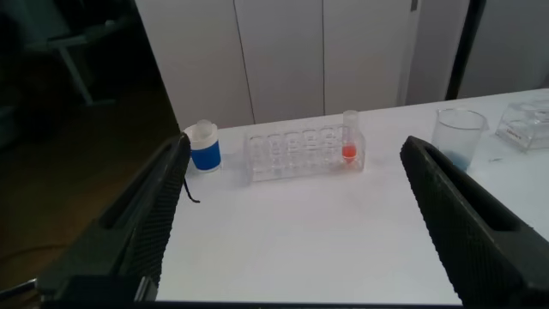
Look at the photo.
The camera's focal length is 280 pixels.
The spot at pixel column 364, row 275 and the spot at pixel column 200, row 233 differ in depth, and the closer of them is the spot at pixel column 364, row 275.
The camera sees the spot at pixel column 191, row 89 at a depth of 4.4 ft.
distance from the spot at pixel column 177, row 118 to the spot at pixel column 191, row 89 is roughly 0.5 ft
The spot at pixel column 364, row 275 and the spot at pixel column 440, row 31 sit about 4.1 ft from each other.
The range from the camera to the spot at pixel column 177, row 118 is 4.6 ft.
